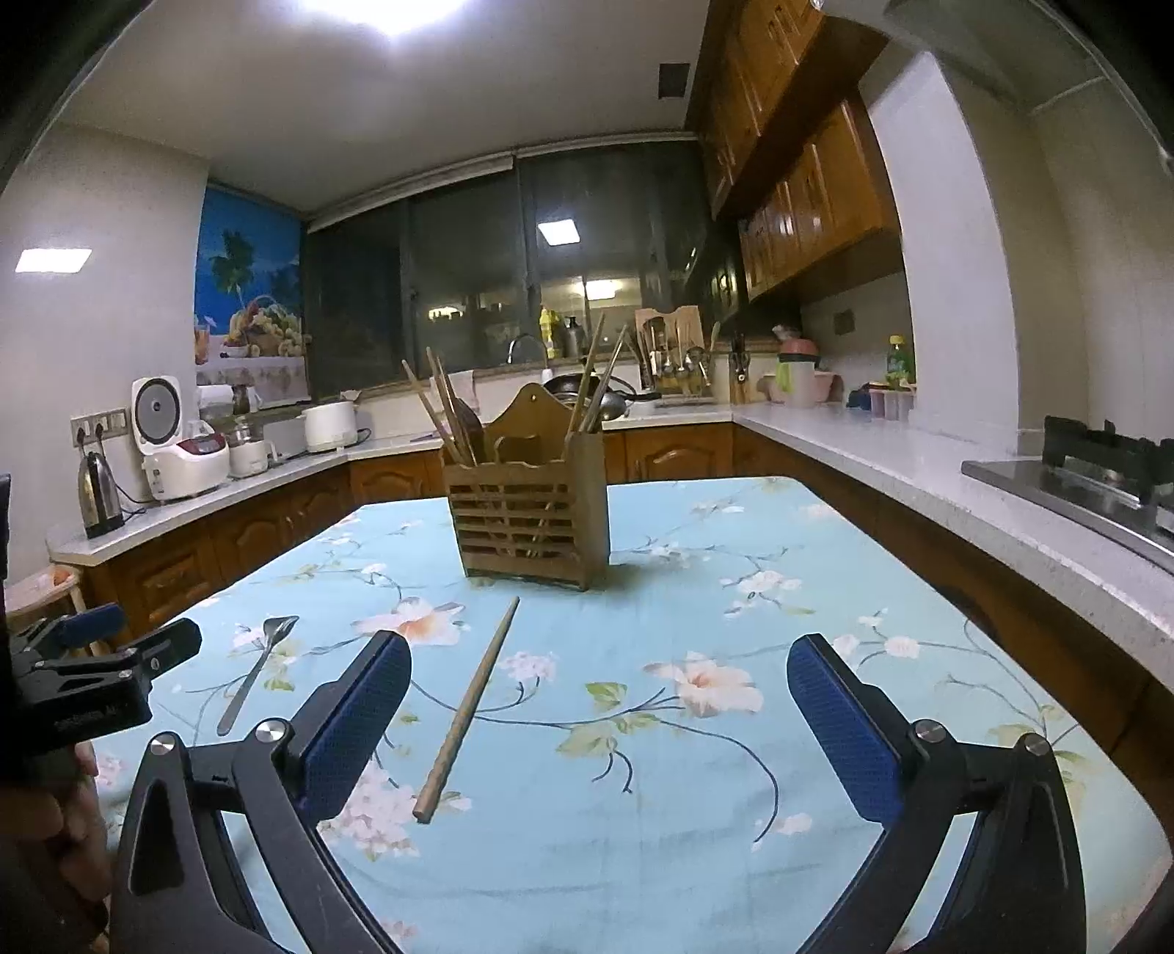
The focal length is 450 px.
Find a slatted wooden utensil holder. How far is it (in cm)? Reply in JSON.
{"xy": [536, 518], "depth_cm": 40.0}
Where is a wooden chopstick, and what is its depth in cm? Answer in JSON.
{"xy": [430, 796], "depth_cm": 17.6}
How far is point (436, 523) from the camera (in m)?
0.655
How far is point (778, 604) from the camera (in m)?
0.326
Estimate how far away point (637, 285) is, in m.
1.983
